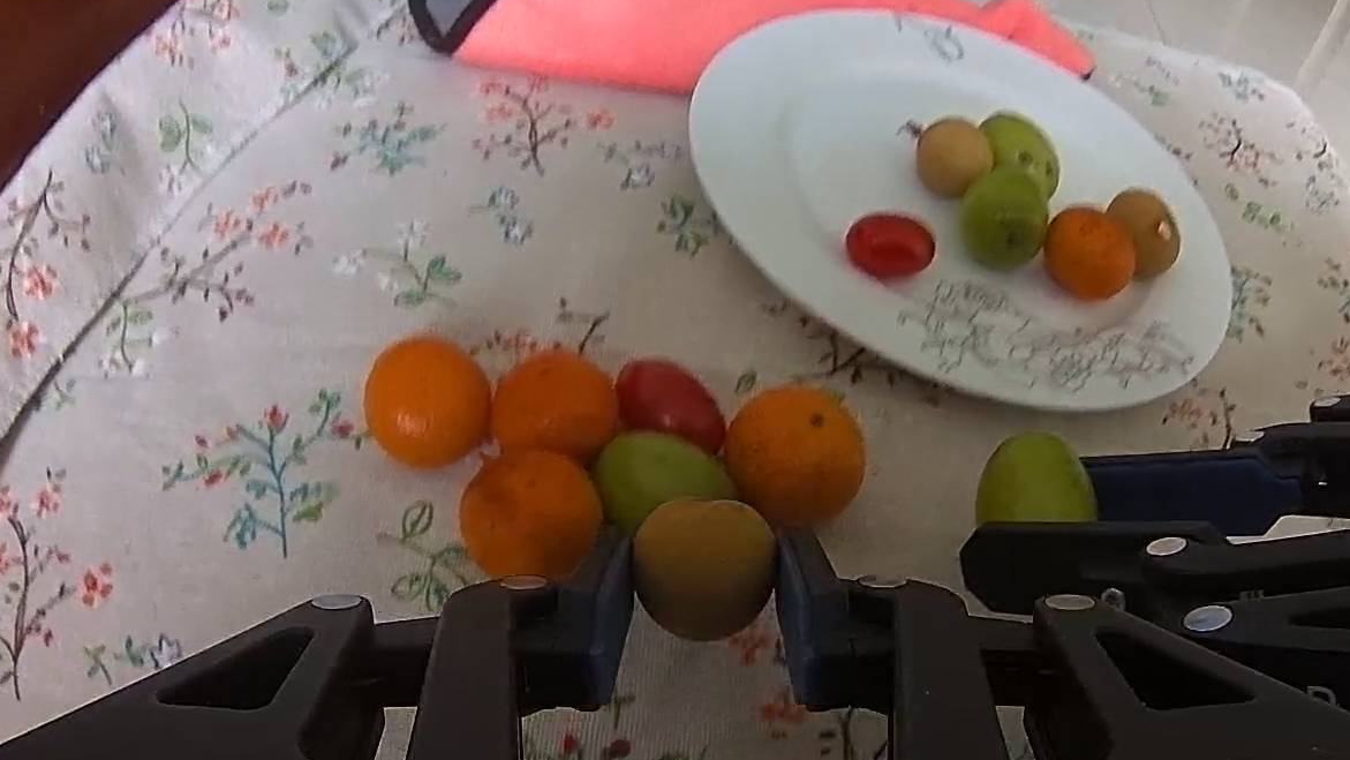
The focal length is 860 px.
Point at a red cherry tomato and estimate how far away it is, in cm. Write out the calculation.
Position in the image: (885, 246)
Edges: (846, 246), (935, 246)
Span in pixels = 935 - 846 = 89 px
Actual span ≈ 2.7 cm
Distance from the camera = focal length * actual span / span in pixels = 860 * 2.7 / 89 = 26.1 cm
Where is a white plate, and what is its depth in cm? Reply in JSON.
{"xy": [802, 111], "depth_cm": 30.4}
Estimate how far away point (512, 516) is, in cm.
17.3
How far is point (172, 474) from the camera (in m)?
0.19
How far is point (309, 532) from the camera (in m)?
0.18
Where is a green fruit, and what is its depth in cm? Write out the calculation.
Position in the image: (642, 469)
Edges: (599, 493), (709, 455)
Span in pixels = sqrt((709 - 599)^2 + (493 - 455)^2) = 116 px
Actual span ≈ 2.6 cm
Distance from the camera = focal length * actual span / span in pixels = 860 * 2.6 / 116 = 19.3 cm
